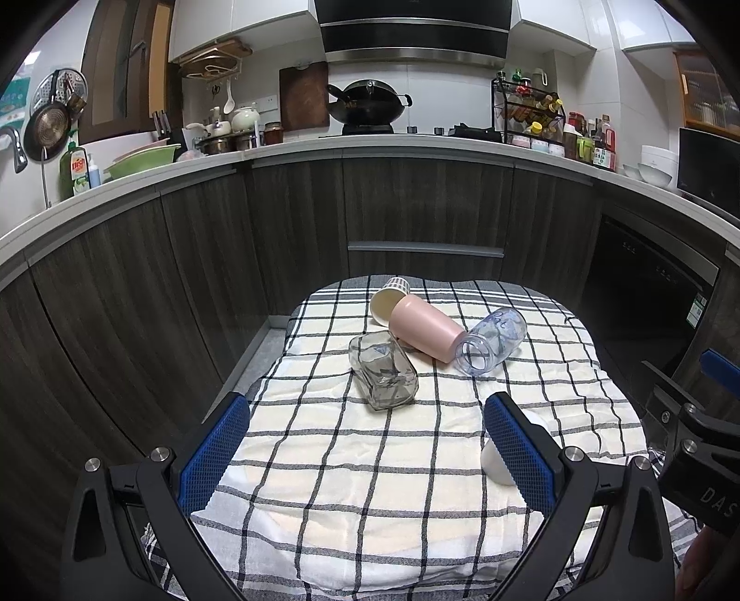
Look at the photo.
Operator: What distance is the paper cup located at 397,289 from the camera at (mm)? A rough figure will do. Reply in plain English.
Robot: Around 474 mm.
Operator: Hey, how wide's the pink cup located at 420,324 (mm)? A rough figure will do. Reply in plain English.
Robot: Somewhere near 68 mm.
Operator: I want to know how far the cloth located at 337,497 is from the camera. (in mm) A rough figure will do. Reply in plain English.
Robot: I'd say 248 mm.
